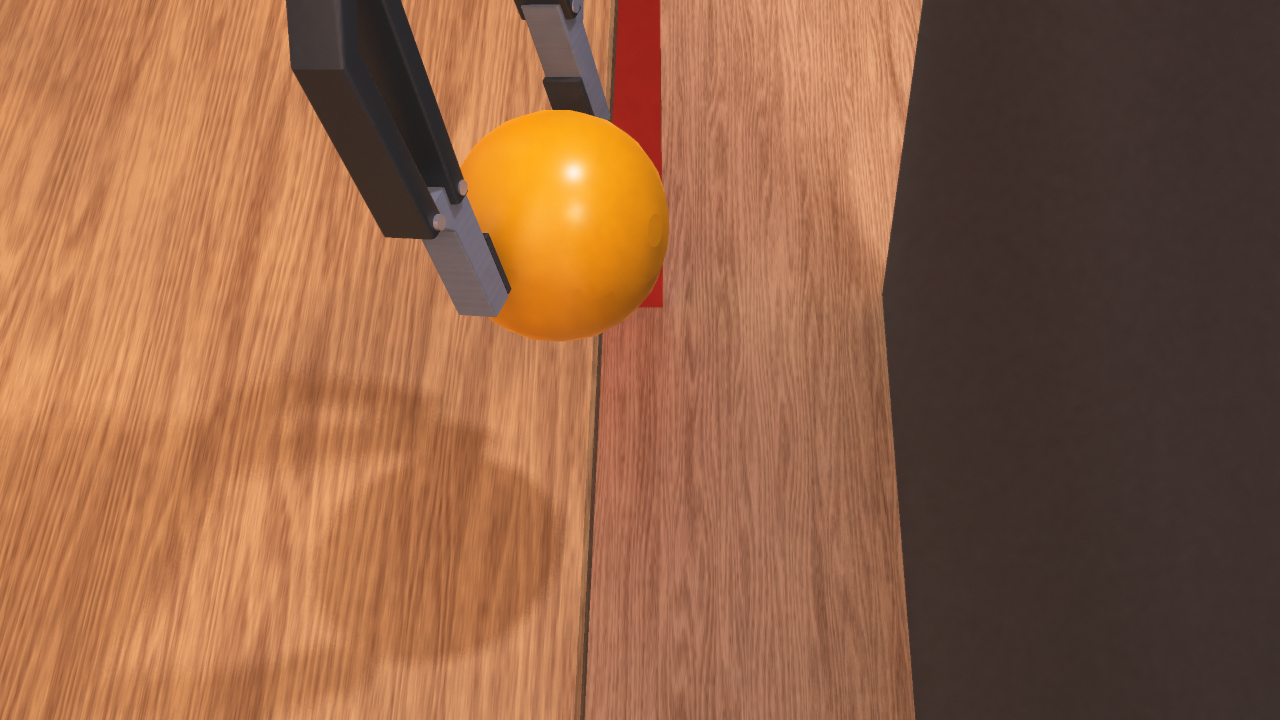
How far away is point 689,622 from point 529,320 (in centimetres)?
106.5

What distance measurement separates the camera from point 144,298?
75.1 centimetres

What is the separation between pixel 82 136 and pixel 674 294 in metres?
1.052

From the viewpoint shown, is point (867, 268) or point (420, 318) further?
point (867, 268)

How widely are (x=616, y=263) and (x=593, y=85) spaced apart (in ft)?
0.237

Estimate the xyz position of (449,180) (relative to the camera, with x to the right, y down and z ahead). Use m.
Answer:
(-0.053, -0.050, 0.503)

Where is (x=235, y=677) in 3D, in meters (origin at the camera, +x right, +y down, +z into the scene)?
(-0.144, 0.113, 0.640)

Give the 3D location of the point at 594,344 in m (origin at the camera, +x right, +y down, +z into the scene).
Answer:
(-0.019, -0.006, 0.732)

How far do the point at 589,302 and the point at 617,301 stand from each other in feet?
0.034

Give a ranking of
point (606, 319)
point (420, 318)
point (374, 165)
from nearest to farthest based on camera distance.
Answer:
point (374, 165)
point (606, 319)
point (420, 318)

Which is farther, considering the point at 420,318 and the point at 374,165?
the point at 420,318

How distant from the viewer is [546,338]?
56.7 centimetres

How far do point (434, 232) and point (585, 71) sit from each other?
10.7 cm

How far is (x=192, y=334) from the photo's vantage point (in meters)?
0.738

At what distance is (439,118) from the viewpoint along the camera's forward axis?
0.495m

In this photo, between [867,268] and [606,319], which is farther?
[867,268]

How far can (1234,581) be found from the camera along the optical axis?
63.9 centimetres

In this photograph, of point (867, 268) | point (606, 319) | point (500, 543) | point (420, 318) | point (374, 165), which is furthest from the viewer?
point (867, 268)

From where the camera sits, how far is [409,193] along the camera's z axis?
487 mm

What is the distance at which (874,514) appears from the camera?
65.14 inches

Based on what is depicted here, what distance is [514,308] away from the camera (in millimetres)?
552

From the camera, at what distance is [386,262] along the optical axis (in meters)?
0.761

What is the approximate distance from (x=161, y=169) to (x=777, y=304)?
107.5 centimetres
